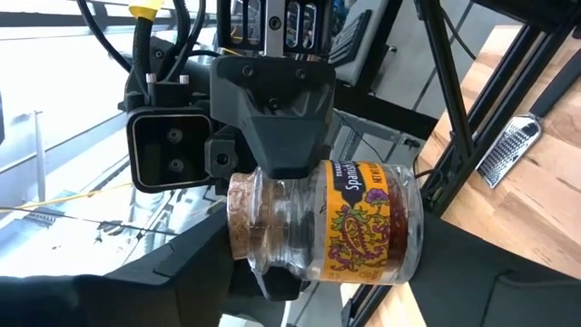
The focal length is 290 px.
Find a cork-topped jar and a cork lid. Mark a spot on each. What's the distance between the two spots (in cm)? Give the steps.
Cork-topped jar: at (329, 225), depth ~ 8.3 cm
Cork lid: at (241, 189), depth ~ 9.4 cm
Offset across the image ~ 2.9 cm
Depth offset = 9.4 - 8.3 = 1.1 cm
Straight-line distance = sqrt(offset across the image**2 + depth offset**2) = sqrt(2.9**2 + 1.1**2) = 3.1 cm
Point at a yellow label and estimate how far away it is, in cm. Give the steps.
Location: (358, 200)
Edges: (353, 281), (358, 161)
Size in pixels = sqrt((358 - 353)**2 + (281 - 161)**2) = 120 px
True size ~ 3.7 cm
Distance = focal length * true size / size in pixels = 290 * 3.7 / 120 = 8.9 cm
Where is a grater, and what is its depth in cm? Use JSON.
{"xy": [519, 135], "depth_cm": 43.2}
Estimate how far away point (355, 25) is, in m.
1.018
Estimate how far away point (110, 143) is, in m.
3.774
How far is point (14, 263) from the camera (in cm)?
259.1
